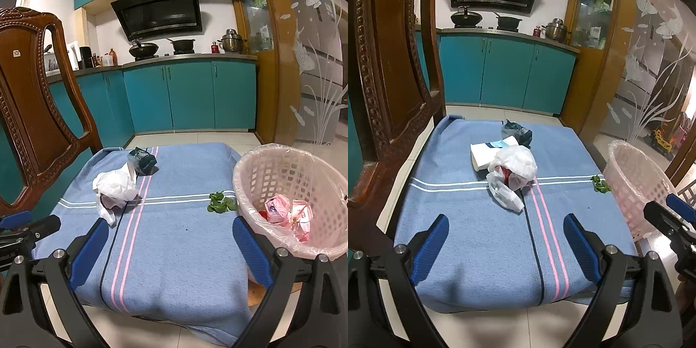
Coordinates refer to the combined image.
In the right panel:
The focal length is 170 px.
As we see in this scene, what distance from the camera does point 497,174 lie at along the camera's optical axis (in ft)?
0.781

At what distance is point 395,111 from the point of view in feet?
0.538

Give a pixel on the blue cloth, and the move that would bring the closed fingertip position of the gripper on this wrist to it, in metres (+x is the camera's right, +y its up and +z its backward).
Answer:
(485, 241), offset (-0.034, -0.055, -0.070)

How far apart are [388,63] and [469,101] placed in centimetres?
143.2

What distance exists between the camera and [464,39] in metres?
0.969

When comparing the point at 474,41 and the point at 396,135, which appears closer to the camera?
the point at 396,135

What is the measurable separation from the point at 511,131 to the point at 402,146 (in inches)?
8.21

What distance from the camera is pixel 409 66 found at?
180mm

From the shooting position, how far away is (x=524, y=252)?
0.200 meters

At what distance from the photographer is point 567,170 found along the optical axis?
342 mm

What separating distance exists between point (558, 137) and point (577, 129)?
103.6cm

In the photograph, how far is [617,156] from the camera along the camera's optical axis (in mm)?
426

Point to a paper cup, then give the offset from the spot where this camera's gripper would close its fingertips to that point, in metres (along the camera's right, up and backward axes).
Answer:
(488,154), offset (-0.044, 0.067, -0.141)

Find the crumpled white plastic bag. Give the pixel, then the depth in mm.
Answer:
(513, 171), 236 mm

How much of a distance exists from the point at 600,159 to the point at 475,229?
3.473 feet

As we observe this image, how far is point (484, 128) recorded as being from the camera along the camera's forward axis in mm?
401

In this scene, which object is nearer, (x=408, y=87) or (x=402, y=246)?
(x=402, y=246)

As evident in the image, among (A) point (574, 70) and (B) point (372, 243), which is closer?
(B) point (372, 243)

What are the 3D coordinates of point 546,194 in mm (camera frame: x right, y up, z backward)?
(43, -35, -282)

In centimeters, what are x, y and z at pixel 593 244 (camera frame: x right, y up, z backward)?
(3.9, -3.7, -7.7)
